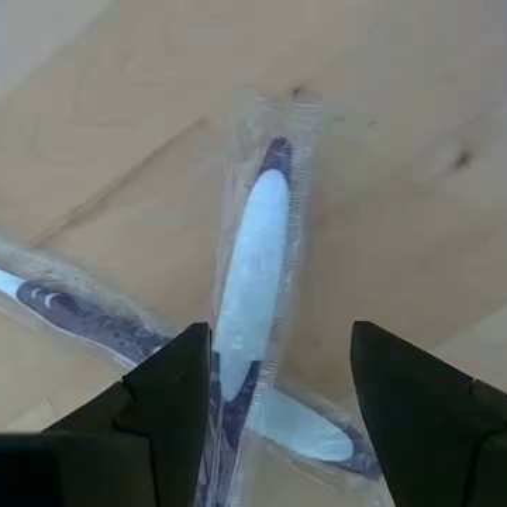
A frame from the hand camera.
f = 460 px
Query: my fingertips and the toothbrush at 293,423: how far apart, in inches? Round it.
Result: 1in
